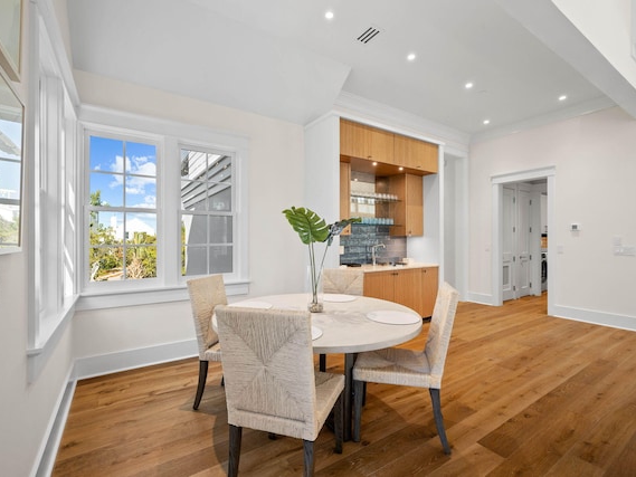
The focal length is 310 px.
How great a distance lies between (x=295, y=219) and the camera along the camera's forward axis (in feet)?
6.56

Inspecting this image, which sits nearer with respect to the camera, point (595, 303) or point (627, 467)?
point (627, 467)

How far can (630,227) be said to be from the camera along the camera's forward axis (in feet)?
13.7

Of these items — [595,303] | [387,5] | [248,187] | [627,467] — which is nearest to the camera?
[627,467]

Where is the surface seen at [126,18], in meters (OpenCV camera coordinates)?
(-1.55, -1.79, 2.52)

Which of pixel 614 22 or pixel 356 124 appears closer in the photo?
pixel 614 22

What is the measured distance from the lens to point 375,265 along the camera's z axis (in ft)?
14.8

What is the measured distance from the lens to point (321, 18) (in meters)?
2.79

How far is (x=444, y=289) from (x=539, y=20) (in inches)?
77.0

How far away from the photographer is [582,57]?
262cm

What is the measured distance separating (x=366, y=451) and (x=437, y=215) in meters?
3.79

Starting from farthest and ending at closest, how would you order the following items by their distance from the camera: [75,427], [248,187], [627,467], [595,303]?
[595,303] > [248,187] > [75,427] > [627,467]

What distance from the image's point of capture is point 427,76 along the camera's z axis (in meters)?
3.85

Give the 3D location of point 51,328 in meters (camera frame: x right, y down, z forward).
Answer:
(-1.56, 0.53, 1.81)

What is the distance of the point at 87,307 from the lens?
8.91 feet

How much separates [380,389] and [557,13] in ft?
9.67

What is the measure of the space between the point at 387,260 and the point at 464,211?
7.00 ft

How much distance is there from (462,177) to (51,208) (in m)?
6.09

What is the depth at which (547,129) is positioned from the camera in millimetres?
4990

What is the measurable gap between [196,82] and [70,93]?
107 cm

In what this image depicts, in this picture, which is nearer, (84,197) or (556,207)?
(84,197)

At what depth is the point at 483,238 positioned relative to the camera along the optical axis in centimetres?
574

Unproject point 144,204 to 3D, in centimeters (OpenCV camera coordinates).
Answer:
(-173, -33, 310)
